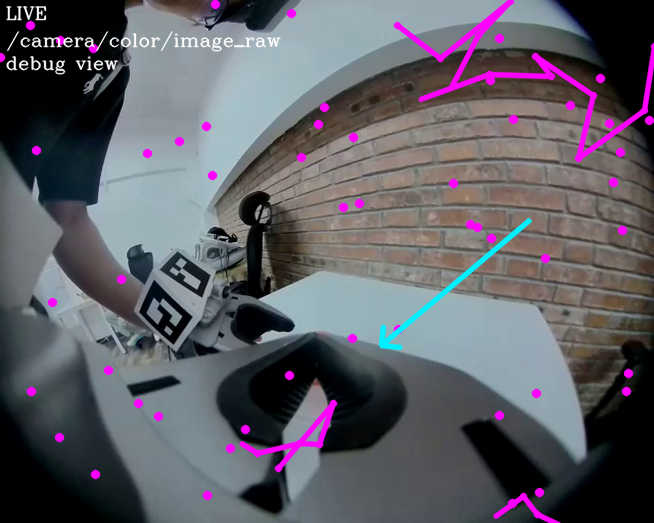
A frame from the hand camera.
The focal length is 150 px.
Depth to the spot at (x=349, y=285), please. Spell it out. Five hundred thirty-five millimetres
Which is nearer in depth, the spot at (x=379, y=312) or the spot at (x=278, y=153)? The spot at (x=379, y=312)
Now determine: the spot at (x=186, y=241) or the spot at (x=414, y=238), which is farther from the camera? The spot at (x=186, y=241)
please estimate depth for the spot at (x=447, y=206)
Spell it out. Three hundred thirty-one millimetres
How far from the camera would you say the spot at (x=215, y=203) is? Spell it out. One thousand five hundred seventy-five millimetres
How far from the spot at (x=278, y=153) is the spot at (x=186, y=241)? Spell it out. One thousand eight hundred fifty-seven millimetres
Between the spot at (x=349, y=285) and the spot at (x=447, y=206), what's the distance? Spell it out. Three hundred eighty-nine millimetres
